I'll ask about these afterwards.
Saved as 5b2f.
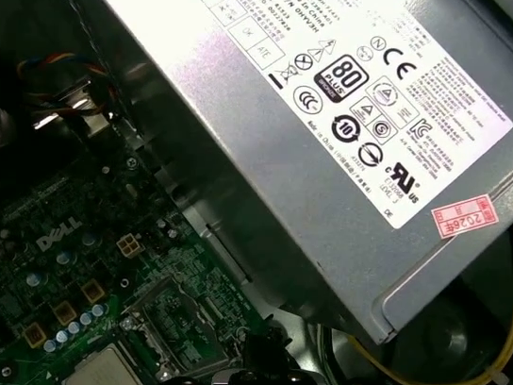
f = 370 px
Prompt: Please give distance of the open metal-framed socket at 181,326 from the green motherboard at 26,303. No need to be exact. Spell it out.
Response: Nine centimetres

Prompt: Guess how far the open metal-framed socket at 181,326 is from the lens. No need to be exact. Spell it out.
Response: Twenty-one centimetres

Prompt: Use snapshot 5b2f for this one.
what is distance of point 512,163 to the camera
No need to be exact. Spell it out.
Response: Nine centimetres

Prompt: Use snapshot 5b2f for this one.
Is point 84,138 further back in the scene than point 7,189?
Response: Yes

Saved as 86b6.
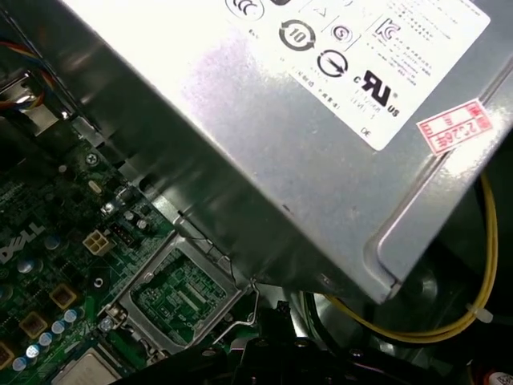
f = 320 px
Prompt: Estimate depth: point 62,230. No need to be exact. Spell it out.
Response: Seventeen centimetres

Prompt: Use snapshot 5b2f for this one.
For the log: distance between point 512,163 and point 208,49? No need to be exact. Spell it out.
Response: Eight centimetres

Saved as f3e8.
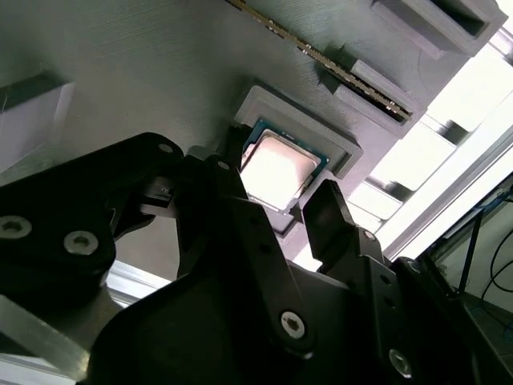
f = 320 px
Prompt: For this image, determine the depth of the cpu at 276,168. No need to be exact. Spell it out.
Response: Fourteen centimetres

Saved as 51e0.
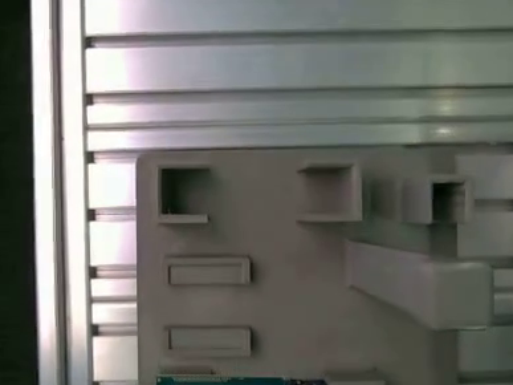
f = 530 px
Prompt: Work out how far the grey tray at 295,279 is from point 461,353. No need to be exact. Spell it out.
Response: Thirteen centimetres

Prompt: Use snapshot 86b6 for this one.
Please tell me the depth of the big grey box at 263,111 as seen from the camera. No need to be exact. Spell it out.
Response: Five centimetres

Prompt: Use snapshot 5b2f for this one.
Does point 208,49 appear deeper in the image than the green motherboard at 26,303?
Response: No

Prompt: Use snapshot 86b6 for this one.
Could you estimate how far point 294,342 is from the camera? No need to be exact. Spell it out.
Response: Eleven centimetres

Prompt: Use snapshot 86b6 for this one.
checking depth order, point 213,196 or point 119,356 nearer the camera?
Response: Point 213,196

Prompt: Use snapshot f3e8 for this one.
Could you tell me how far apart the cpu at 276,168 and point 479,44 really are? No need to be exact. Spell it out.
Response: Nine centimetres

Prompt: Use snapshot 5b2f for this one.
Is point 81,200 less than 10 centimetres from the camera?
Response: No

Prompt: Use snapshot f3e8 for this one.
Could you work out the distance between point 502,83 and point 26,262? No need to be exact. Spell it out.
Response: Nineteen centimetres

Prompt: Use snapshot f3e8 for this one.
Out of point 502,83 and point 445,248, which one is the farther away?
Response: Point 445,248

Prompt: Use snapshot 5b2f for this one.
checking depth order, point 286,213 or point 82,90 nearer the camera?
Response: Point 286,213

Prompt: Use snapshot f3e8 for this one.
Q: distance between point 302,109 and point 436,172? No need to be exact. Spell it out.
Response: Nine centimetres

